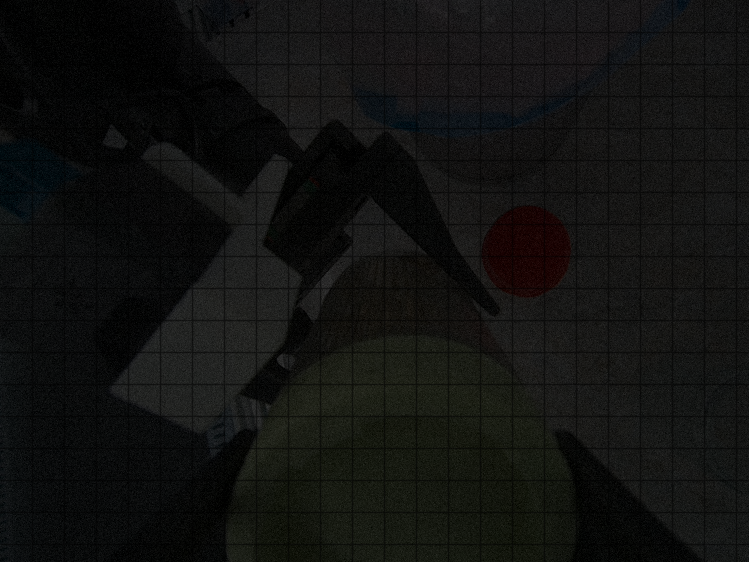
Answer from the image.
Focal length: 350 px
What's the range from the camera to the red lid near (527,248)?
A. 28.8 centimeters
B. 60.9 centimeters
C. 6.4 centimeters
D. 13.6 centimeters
A
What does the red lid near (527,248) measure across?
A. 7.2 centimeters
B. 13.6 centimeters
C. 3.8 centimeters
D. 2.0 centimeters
A
